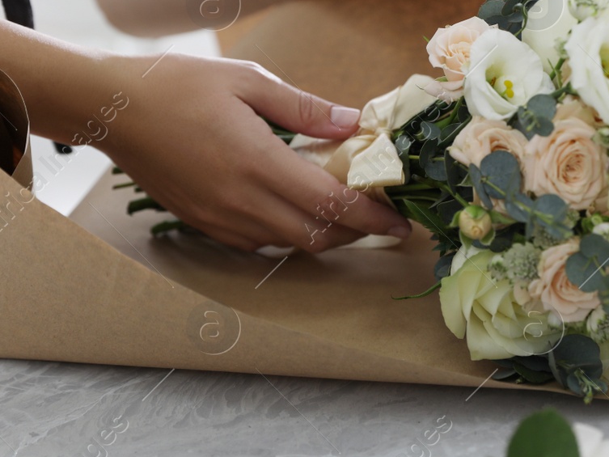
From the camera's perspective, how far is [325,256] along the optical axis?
687 mm

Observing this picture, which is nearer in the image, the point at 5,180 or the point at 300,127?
the point at 5,180

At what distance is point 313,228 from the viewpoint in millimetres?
645

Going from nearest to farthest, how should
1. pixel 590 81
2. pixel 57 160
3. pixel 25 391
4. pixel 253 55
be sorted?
pixel 590 81
pixel 25 391
pixel 253 55
pixel 57 160

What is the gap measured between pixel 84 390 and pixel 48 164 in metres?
0.42

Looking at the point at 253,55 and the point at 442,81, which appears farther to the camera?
the point at 253,55

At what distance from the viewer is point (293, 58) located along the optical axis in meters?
0.90

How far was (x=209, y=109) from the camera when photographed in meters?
0.62

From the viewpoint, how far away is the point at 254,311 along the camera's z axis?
2.01ft

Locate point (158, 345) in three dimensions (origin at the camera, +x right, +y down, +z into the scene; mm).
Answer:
(-83, 66, 553)

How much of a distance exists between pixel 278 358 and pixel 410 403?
8 centimetres

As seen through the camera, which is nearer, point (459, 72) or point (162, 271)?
point (459, 72)

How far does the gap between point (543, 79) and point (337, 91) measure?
0.39 meters

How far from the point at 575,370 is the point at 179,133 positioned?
0.29 m

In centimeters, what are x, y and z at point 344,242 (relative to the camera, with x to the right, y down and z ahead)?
(3, 1, 66)

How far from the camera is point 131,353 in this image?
563mm

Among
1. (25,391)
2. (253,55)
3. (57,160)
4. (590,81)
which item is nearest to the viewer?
(590,81)

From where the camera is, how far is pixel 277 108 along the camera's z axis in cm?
65

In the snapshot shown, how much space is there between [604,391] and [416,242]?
237 millimetres

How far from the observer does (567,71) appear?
0.49 metres

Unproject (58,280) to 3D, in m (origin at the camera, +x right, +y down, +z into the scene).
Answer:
(-0.14, 0.03, 0.55)

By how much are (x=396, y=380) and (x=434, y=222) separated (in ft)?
0.32

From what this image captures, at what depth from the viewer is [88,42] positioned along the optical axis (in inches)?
96.1
